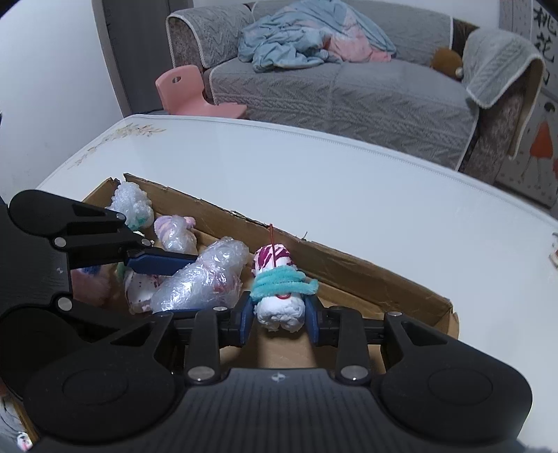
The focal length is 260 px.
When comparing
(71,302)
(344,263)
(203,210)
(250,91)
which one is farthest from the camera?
(250,91)

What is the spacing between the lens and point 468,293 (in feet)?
0.57

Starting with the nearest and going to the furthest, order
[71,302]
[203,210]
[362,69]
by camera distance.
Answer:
[71,302]
[203,210]
[362,69]

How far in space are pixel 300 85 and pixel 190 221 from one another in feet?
3.04

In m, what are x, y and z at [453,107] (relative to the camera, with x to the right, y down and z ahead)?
(0.631, -0.471, 0.679)

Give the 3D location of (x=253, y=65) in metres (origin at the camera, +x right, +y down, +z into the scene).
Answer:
(-0.102, -0.757, 0.947)

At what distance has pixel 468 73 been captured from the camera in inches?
27.45

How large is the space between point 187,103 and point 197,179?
94.6 cm

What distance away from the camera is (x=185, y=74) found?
0.94m

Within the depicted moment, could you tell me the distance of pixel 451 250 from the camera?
7.97 inches

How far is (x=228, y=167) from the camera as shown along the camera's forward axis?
1.008 feet

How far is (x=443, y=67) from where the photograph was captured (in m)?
0.85

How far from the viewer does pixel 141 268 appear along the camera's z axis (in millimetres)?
151

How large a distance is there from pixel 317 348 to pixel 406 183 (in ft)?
0.69

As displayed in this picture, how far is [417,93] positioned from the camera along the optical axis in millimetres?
729

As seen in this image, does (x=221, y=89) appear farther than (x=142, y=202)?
Yes

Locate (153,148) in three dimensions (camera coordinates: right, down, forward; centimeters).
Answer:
(-20.0, -14.7, 37.0)

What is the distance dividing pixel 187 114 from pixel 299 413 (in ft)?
3.91

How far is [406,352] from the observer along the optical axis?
6.1cm

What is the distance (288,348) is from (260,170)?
205 millimetres

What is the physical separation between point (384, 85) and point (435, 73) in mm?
405

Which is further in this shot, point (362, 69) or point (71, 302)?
point (362, 69)

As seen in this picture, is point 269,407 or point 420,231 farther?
point 420,231
